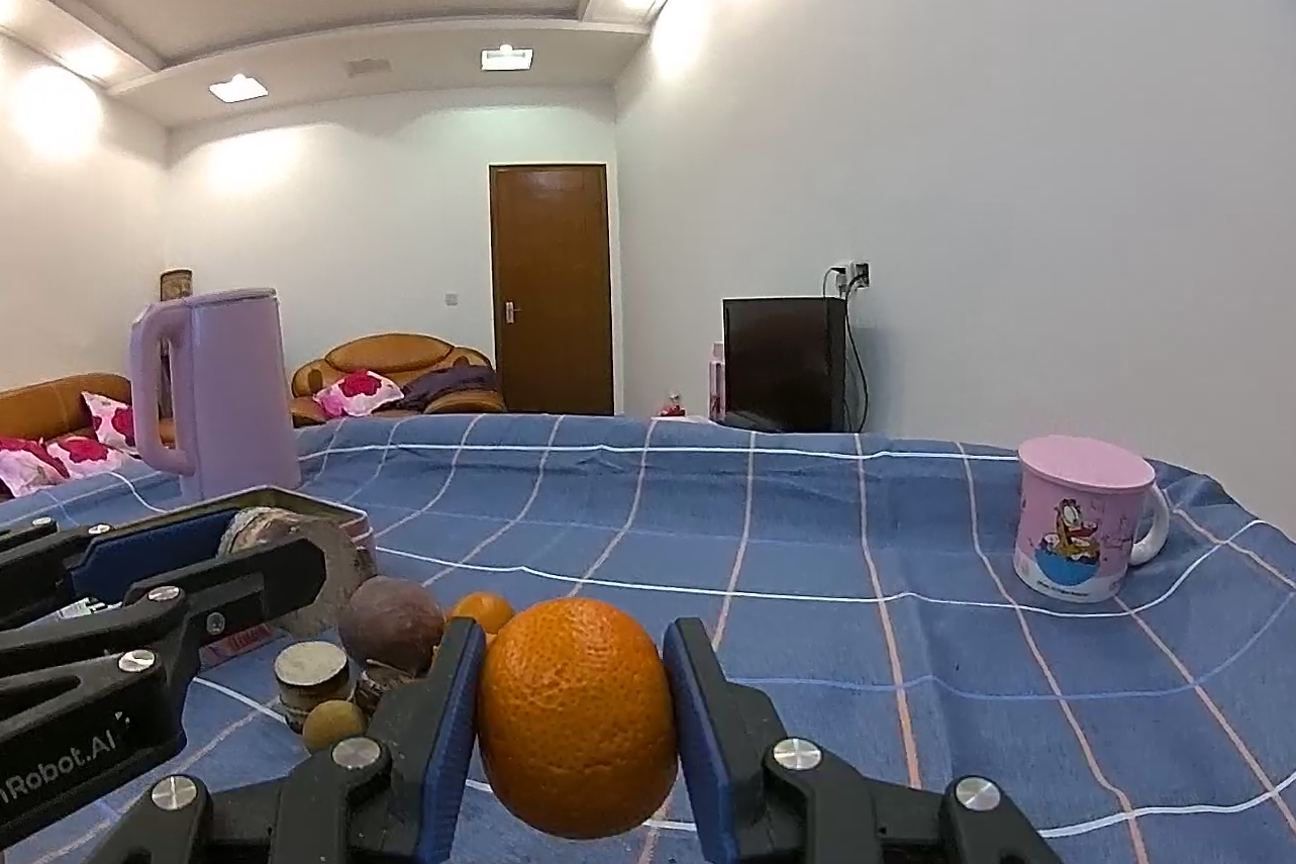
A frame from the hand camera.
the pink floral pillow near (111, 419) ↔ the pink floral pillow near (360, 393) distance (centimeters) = 152.8
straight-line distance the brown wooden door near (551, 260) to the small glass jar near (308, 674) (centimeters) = 456.7
